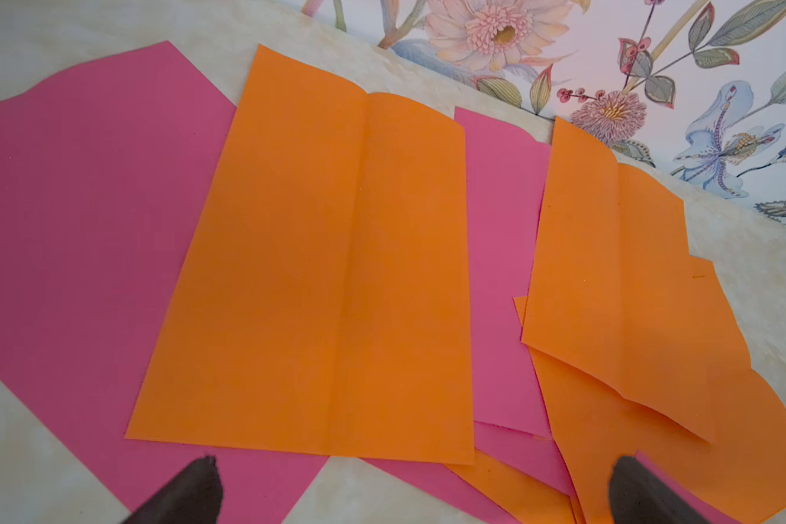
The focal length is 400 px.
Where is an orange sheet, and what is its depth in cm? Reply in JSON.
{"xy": [312, 350], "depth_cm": 26.4}
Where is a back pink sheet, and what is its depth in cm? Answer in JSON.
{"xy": [28, 204], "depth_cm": 23.4}
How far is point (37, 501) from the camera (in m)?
0.187
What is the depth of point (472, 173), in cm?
39.5
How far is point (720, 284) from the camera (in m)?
0.497
